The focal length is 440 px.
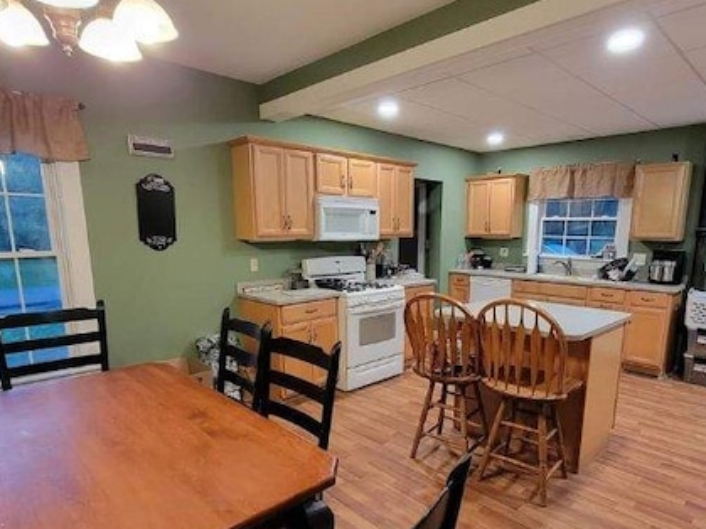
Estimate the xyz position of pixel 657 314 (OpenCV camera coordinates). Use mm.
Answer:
(2996, 501, 4139)

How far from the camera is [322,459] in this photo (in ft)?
4.12

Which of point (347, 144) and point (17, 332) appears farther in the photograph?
point (347, 144)

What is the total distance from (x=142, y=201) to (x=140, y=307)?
2.51 ft

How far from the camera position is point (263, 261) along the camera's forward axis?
4.08 m

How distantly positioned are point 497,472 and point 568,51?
8.50 ft

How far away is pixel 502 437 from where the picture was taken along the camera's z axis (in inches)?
107

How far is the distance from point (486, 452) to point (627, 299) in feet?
9.67

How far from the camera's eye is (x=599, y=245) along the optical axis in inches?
208

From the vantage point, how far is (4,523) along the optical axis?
1008 millimetres

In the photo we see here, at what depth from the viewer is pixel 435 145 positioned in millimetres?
5753

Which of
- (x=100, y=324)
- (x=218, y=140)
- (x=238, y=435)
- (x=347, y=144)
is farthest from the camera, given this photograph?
(x=347, y=144)

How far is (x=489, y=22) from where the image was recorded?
2.29m

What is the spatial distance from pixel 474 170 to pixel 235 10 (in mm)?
4366

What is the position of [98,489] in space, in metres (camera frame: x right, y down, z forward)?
(-0.65, 0.58, 1.13)

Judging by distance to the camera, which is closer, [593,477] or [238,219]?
[593,477]

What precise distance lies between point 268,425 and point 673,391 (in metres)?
4.00

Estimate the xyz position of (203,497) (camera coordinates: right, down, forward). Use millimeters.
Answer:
(-374, 592, 1083)

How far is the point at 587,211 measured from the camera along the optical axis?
5.38 meters

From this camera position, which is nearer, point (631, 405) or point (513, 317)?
point (513, 317)

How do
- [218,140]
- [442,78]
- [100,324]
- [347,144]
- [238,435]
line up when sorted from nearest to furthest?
1. [238,435]
2. [100,324]
3. [442,78]
4. [218,140]
5. [347,144]

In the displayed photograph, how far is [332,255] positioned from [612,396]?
2.80m

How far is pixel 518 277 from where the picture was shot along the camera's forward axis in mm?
5173
